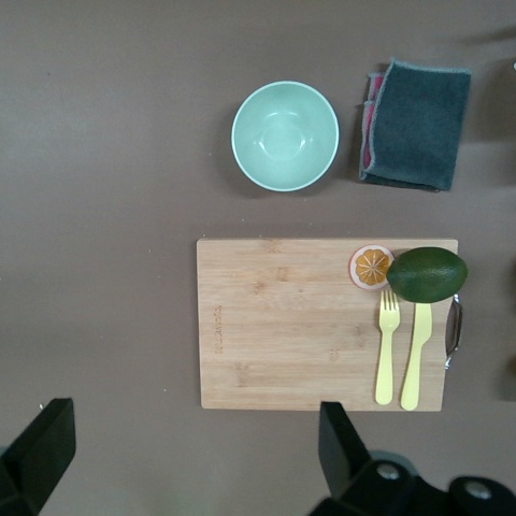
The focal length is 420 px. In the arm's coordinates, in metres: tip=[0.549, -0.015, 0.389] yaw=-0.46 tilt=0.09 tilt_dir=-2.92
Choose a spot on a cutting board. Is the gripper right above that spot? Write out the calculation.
Cutting board: at (291, 335)
Going straight down, the gripper lands at: (236, 256)
Error right in the image ≈ 0.072 m
Error up in the image ≈ -0.107 m
Image right, in the arm's axes = (cos(yaw), sin(yaw)) = (cos(-0.46), sin(-0.46)) = (0.896, -0.444)
Image up, in the arm's axes = (-sin(yaw), cos(yaw)) = (0.444, 0.896)
Move = error right × image right + error up × image up = 0.072 × (0.896, -0.444) + (-0.107) × (0.444, 0.896) = (0.017, -0.128) m
Target = tip + move = (0.549, -0.015) + (0.017, -0.128) = (0.566, -0.143) m
Distance to move = √(0.017² + (-0.128)²) = 0.129 m
Lined up (within 0.02 m)? 0.129 ≥ 0.02, so no
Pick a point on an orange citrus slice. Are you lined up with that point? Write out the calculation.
Orange citrus slice: at (370, 262)
Going straight down, the gripper lands at: (236, 256)
Error right in the image ≈ 0.168 m
Error up in the image ≈ -0.008 m
Image right, in the arm's axes = (cos(yaw), sin(yaw)) = (cos(-0.46), sin(-0.46)) = (0.896, -0.444)
Image up, in the arm's axes = (-sin(yaw), cos(yaw)) = (0.444, 0.896)
Move = error right × image right + error up × image up = 0.168 × (0.896, -0.444) + (-0.008) × (0.444, 0.896) = (0.147, -0.082) m
Target = tip + move = (0.549, -0.015) + (0.147, -0.082) = (0.696, -0.097) m
Distance to move = √(0.147² + (-0.082)²) = 0.168 m
Lined up (within 0.02 m)? 0.168 ≥ 0.02, so no
